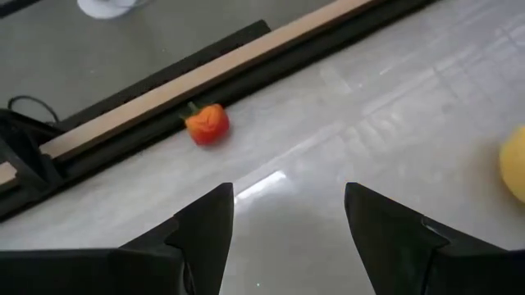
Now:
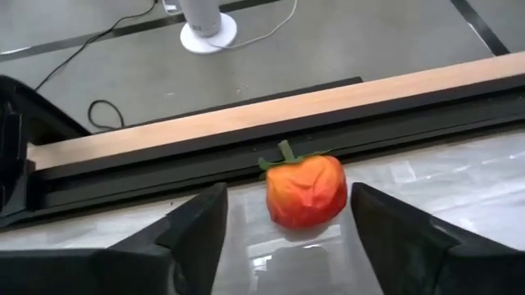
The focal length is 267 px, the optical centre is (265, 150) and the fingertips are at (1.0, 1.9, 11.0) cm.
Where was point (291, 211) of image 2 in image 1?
[201, 136]
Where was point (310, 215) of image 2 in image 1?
[210, 135]
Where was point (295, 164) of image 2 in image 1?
[196, 113]
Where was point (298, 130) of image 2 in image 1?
[201, 92]
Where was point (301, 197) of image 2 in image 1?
[203, 128]
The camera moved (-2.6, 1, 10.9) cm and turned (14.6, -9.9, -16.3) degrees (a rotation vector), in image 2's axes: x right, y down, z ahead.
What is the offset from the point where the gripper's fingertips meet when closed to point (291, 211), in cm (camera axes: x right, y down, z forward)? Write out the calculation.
Same point in image 1: (201, 136)
Lens distortion: small
With the camera's turn undone = (201, 136) rotated by (-14.6, 9.9, 16.3) degrees = (244, 193)
Shift in x = 244 - 291 = -47 px
Pixels from centre = 244 - 265 = -21 px
Depth = (focal length × move right - pixels from centre × move ahead) / shift = (267 × (-2.6) - (-21) × 10.9) / (-47) = (-694.2 - (-228.9)) / (-47) = -465.3 / (-47) = 9.9 cm
Right of the camera = (x - centre x) × depth / focal length = (291 - 265) × 9.9 / 267 = 1.0 cm
Down from the camera = (y - centre y) × depth / focal length = (211 - 150) × 9.9 / 267 = 2.3 cm
Offset = (right, down, depth) - fingertips = (1.0, 2.3, 9.9) - (1.0, 1.9, 11.0) = (0.0, 0.4, -1.1) cm
Would closing now pinch that exact spot? yes
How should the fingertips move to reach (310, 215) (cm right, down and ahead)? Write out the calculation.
Same point in image 1: (210, 135)
Lens distortion: small
With the camera's turn undone = (210, 135) rotated by (-14.6, 9.9, 16.3) degrees = (253, 194)
Shift in x = 253 - 310 = -57 px
Pixels from centre = 253 - 265 = -12 px
Depth = (focal length × move right - pixels from centre × move ahead) / shift = (267 × (-2.6) - (-12) × 10.9) / (-57) = (-694.2 - (-130.8)) / (-57) = -563.4 / (-57) = 9.9 cm
Right of the camera = (x - centre x) × depth / focal length = (310 - 265) × 9.9 / 267 = 1.7 cm
Down from the camera = (y - centre y) × depth / focal length = (215 - 150) × 9.9 / 267 = 2.4 cm
Offset = (right, down, depth) - fingertips = (1.7, 2.4, 9.9) - (1.0, 1.9, 11.0) = (0.7, 0.5, -1.1) cm
Would closing now pinch that exact spot? yes
